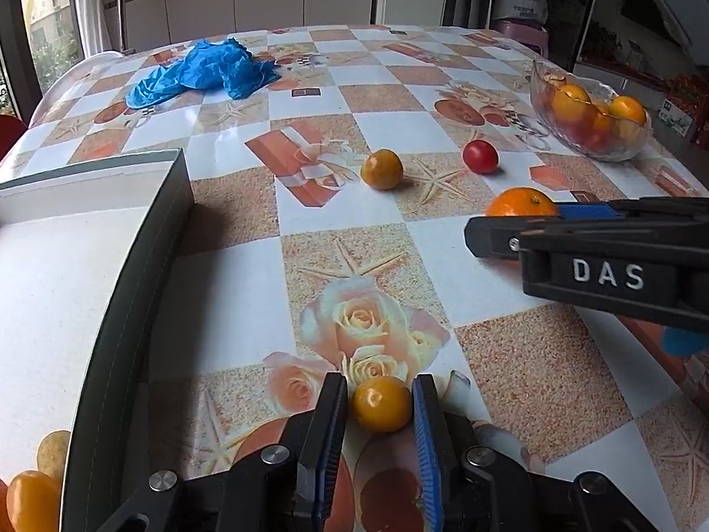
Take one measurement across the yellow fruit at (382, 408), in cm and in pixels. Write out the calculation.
Real span ≈ 1.9 cm
Edge pixels: (382, 376), (382, 432)
Apparent span = 432 - 376 = 56 px
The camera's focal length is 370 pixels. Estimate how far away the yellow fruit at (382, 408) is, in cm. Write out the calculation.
Depth = focal length × real span / apparent span = 370 × 1.9 / 56 = 12.6 cm
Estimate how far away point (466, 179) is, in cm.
22.2
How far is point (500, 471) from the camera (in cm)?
7.3
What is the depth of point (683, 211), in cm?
11.5
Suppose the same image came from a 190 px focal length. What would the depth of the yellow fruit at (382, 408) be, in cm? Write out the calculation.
Depth = focal length × real span / apparent span = 190 × 1.9 / 56 = 6.4 cm
